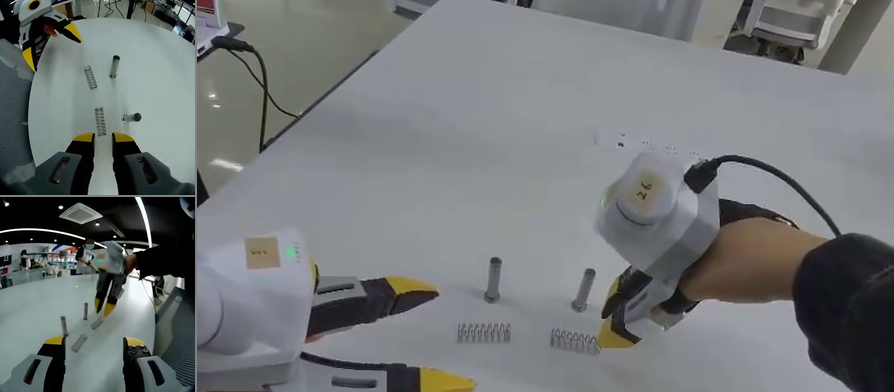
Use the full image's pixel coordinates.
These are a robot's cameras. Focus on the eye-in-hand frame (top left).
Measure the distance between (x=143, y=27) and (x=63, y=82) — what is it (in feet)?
1.334

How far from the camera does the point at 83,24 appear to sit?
263mm

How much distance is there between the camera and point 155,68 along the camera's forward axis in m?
0.183

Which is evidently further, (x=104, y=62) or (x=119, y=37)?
(x=119, y=37)

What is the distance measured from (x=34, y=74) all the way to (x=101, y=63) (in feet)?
0.646

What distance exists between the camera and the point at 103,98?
0.544ft

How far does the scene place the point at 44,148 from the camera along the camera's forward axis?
138mm

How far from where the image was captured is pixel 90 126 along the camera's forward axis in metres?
0.151

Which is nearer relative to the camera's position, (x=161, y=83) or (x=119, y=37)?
(x=161, y=83)

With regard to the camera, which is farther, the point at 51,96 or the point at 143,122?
the point at 51,96

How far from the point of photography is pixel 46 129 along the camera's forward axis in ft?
0.497

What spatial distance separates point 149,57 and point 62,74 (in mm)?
240

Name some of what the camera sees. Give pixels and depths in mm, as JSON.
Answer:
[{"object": "spring", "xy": [100, 121], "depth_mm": 153}]

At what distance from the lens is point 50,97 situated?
172 millimetres

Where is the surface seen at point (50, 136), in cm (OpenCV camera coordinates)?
(-9.8, 8.2, 14.7)

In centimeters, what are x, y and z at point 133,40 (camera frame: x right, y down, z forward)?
(11.7, -18.7, 21.8)

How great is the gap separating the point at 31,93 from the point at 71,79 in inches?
4.93

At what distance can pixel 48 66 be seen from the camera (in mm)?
200
